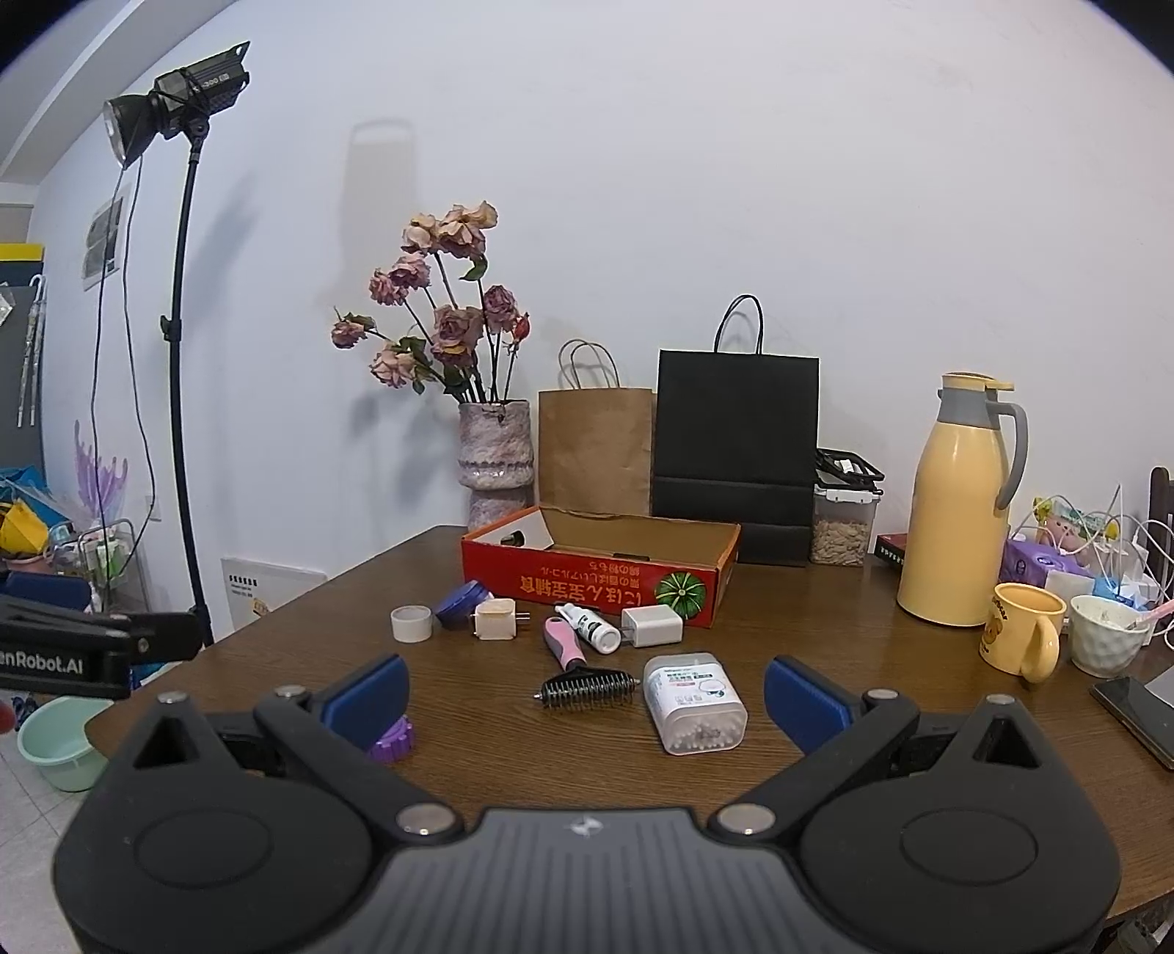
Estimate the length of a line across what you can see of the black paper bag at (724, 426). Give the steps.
Actual size ≈ 24.4 cm
Edges: (655, 423), (816, 432)
Size in pixels = sqrt((816 - 655)^2 + (432 - 423)^2) = 161 px
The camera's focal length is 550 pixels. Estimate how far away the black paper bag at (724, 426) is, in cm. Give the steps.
Depth = focal length * actual size / size in pixels = 550 * 24.4 / 161 = 83.4 cm
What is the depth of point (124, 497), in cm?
136.4
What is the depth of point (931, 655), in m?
0.497
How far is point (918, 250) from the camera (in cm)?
72.4
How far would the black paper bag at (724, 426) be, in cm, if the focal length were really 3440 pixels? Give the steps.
Depth = focal length * actual size / size in pixels = 3440 * 24.4 / 161 = 521.3 cm
